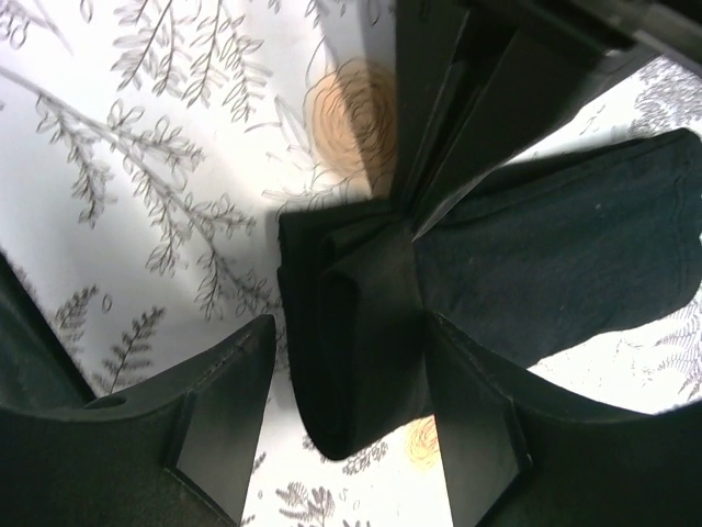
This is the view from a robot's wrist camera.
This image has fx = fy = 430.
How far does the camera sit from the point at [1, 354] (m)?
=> Close to 0.120 m.
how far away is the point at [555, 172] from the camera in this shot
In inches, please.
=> 7.1 in or so.
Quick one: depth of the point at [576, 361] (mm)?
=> Roughly 243 mm.
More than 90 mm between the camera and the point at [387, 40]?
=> yes
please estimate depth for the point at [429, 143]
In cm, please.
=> Estimated at 12.8 cm.
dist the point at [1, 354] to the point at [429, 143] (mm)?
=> Around 137 mm.
